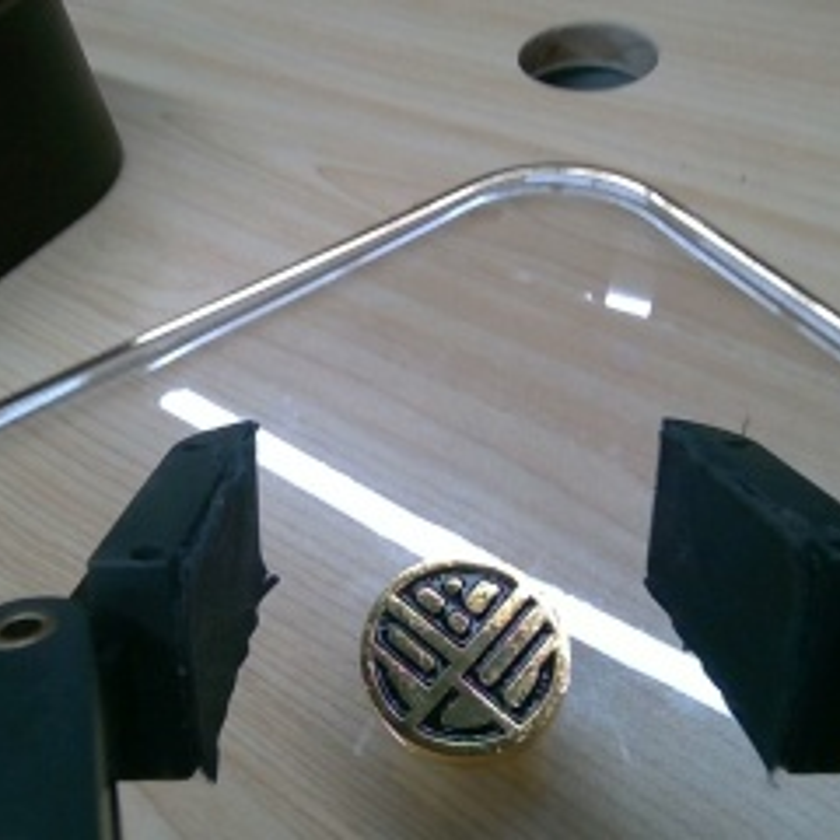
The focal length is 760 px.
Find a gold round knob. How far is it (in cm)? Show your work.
Position in the image: (467, 656)
Edges: (362, 659), (568, 659)
Size in the image = 568 - 362 = 206 px
True size ~ 3.2 cm
Depth = focal length * true size / size in the image = 760 * 3.2 / 206 = 11.8 cm
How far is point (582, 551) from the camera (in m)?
0.159
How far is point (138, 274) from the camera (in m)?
0.228
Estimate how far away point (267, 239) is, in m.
0.232
